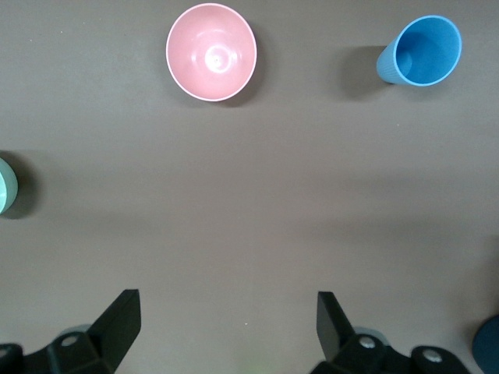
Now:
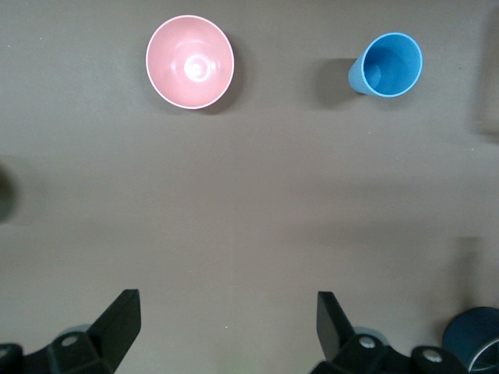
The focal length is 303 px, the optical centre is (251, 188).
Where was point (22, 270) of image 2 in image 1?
[45, 263]
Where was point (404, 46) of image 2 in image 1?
[440, 30]
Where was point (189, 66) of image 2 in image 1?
[210, 57]
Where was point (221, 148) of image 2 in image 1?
[242, 141]
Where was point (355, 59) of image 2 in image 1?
[384, 46]
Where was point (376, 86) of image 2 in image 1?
[407, 75]
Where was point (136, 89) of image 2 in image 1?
[155, 81]
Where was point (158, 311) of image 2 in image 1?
[178, 306]
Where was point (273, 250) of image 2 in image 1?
[294, 247]
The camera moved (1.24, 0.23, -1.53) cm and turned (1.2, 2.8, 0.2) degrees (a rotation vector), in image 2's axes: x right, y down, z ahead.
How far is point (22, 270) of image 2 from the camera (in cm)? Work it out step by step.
In image 1: (45, 263)
Lens distortion: small
Corrected for the turn = (45, 263) rotated by (-1.2, -2.8, -0.2) degrees = (22, 273)
Shift in y = 273 − 270 = 3 px, too small to triangulate
Depth by eye ≈ 59.9 cm
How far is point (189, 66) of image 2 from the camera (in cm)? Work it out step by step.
In image 1: (210, 57)
Lens distortion: small
Corrected for the turn = (210, 57) rotated by (-1.2, -2.8, -0.2) degrees = (195, 64)
Shift in x = 195 − 189 = 6 px, too small to triangulate
Depth by eye ≈ 50.0 cm
